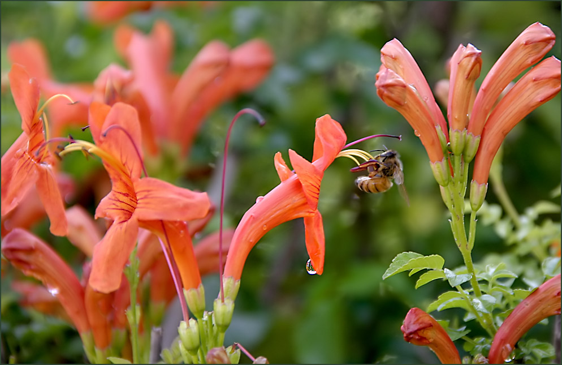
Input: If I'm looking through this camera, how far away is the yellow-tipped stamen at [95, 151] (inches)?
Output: Roughly 7.6 inches.
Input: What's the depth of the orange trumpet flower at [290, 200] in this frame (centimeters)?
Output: Roughly 19.6 centimeters.
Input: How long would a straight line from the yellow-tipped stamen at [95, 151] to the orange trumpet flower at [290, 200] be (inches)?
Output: Roughly 1.8 inches.
